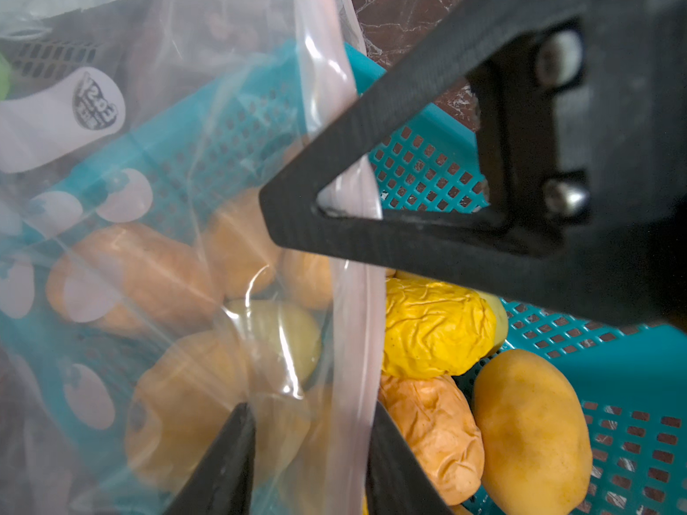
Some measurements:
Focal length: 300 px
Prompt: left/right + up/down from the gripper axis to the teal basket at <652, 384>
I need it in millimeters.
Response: 217 mm to the right; 67 mm down

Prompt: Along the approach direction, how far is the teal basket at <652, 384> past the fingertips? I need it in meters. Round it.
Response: approximately 0.07 m

